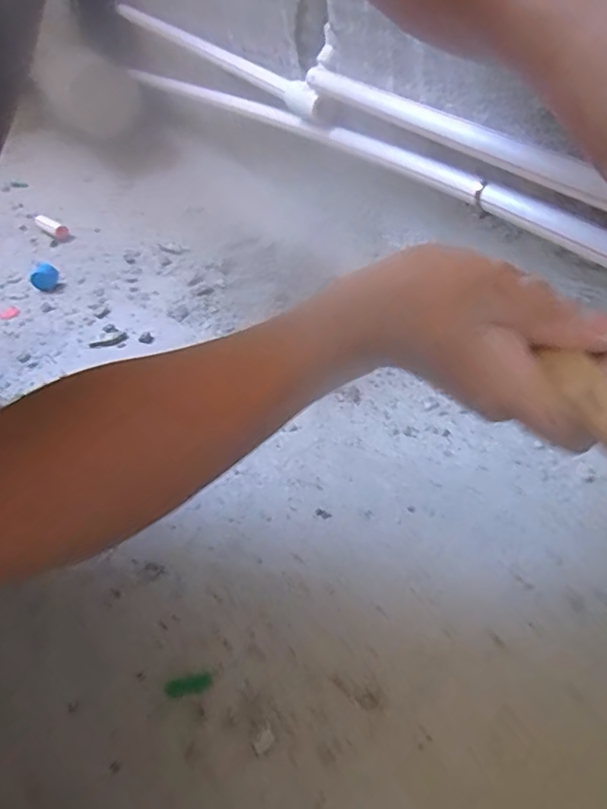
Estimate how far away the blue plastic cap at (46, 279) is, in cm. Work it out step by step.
Endpoints: (29, 277), (60, 277)
Physical size ~ 3.7 cm
Size in the image = 60 - 29 = 31 px
Focal length ~ 580 px
Depth = focal length * physical size / size in the image = 580 * 3.7 / 31 = 69.2 cm
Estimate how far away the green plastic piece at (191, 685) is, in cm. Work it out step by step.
Endpoints: (164, 690), (212, 680)
Physical size ~ 3.0 cm
Size in the image = sqrt((212 - 164)**2 + (690 - 680)**2) = 49 px
Depth = focal length * physical size / size in the image = 580 * 3.0 / 49 = 35.5 cm
